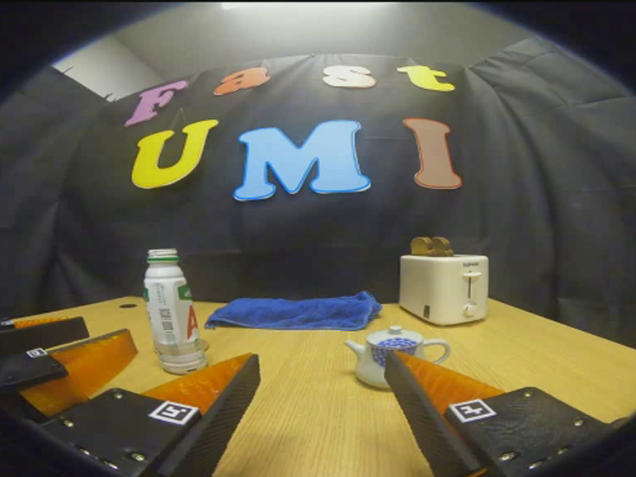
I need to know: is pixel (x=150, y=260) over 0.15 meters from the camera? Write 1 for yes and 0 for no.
1
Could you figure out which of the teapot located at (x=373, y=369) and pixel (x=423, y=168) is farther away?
Looking at the teapot located at (x=373, y=369) and pixel (x=423, y=168), the one further back is pixel (x=423, y=168).
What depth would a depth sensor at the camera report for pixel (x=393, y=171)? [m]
In camera coordinates, pixel (x=393, y=171) has a depth of 0.659 meters.
